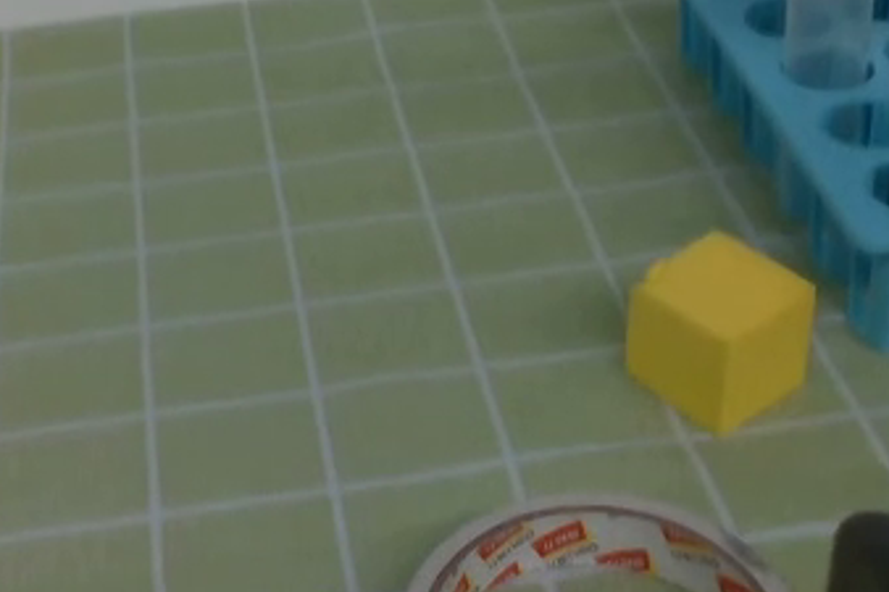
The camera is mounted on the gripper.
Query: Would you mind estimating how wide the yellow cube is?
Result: 5.4 cm
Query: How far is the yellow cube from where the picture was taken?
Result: 43.3 cm
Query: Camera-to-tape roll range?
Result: 40.5 cm
